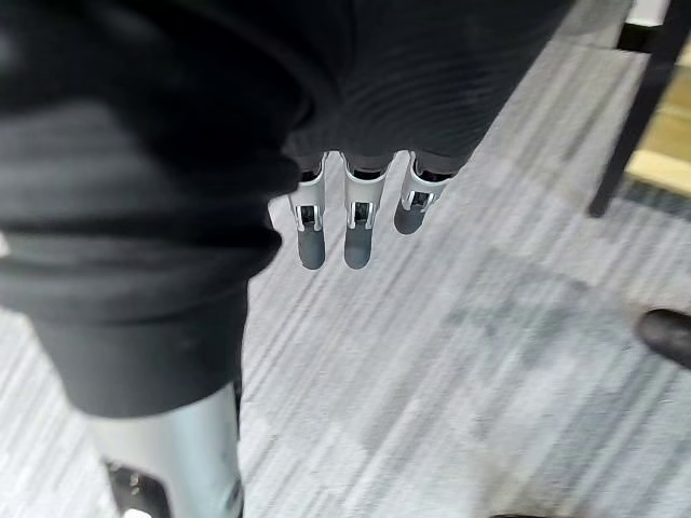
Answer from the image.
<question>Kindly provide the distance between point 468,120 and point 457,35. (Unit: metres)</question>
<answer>0.026 m</answer>
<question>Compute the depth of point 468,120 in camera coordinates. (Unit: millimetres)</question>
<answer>75 mm</answer>
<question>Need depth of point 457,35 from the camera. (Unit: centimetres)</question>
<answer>5.2 cm</answer>
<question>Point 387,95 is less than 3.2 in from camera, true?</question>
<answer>Yes</answer>
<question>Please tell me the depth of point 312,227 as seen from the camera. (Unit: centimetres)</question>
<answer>15.0 cm</answer>
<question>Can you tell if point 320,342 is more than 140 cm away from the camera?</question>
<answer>No</answer>
